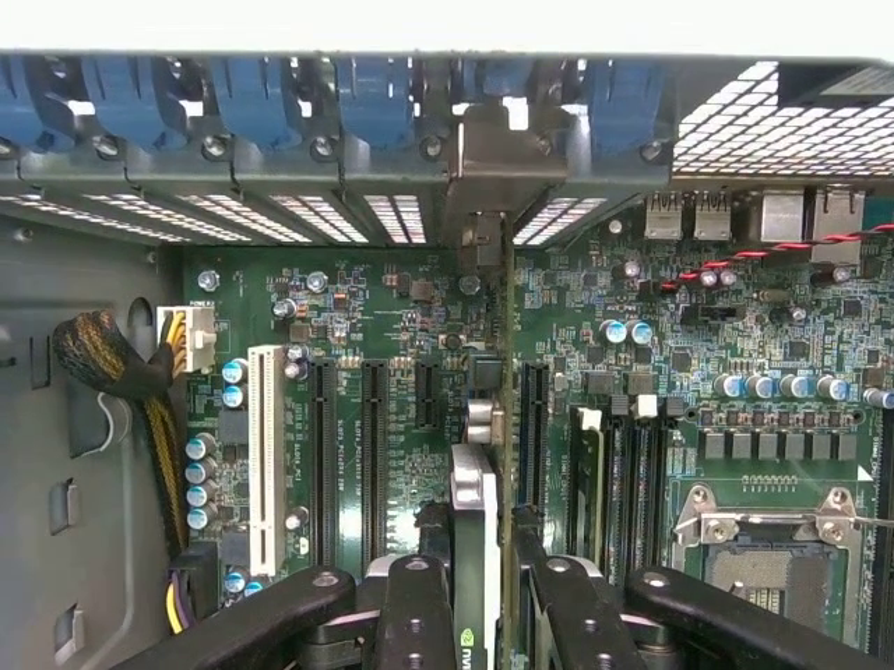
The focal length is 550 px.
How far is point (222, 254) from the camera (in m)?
0.211
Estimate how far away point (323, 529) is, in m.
0.216
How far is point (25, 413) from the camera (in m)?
0.143
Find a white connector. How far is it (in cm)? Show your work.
Position in the image: (200, 317)
Edge pixels: (186, 306), (186, 370)
Apparent span = 370 - 306 = 64 px
Physical span ≈ 2.2 cm
Depth = focal length × physical span / apparent span = 550 × 2.2 / 64 = 18.9 cm
